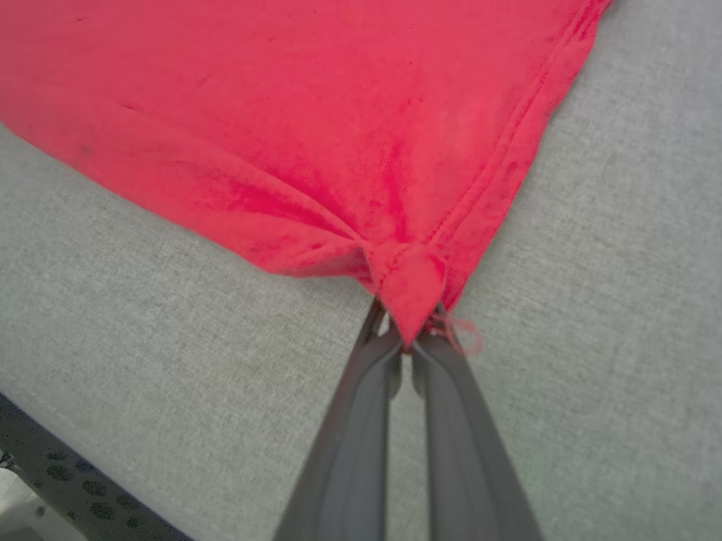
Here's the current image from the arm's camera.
What depth would a depth sensor at the camera report for the garment @ (298, 128) (centimetres)? Round it. Leave out the unit.

16

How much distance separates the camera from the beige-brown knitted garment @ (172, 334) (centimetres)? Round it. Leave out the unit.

Not in frame.

camera to the spot at pixel (202, 424) distance pls
Answer in centimetres. Round it. Leave out the unit.

15

What is the distance between the camera and the spot at pixel (226, 305) (centimetres)? Round it. Leave out the unit.

15

